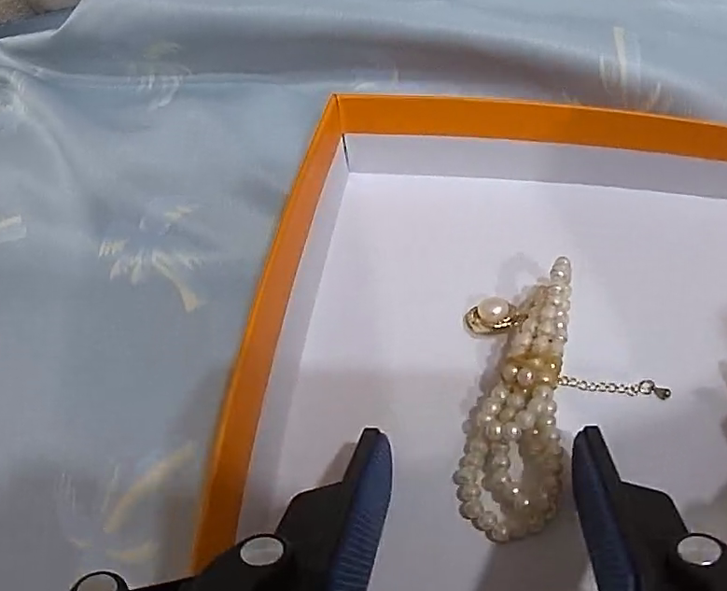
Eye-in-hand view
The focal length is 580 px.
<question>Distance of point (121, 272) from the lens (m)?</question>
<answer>0.178 metres.</answer>
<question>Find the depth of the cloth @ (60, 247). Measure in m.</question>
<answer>0.184 metres.</answer>
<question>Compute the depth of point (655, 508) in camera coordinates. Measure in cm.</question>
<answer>8.1 centimetres.</answer>
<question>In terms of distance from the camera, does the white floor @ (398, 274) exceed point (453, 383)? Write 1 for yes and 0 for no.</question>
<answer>1</answer>
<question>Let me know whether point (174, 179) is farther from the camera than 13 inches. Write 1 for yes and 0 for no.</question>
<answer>0</answer>
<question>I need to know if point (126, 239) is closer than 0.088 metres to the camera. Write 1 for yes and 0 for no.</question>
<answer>0</answer>
